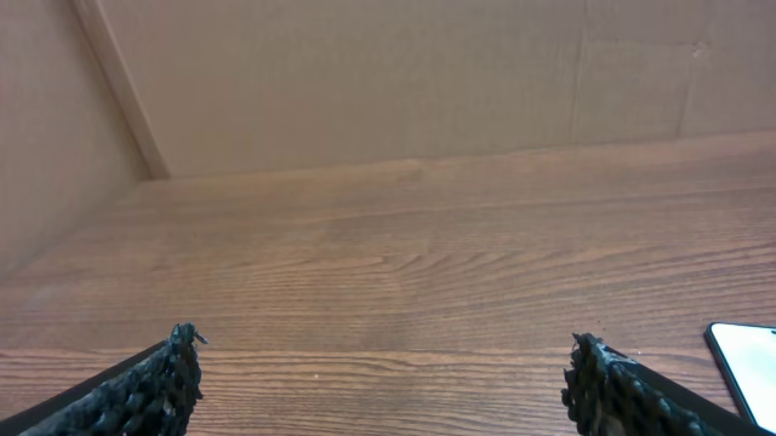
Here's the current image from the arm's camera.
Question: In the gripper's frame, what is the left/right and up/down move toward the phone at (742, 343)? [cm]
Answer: 23.8 cm right, then 11.8 cm down

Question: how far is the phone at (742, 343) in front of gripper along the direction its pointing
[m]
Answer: Approximately 0.128 m

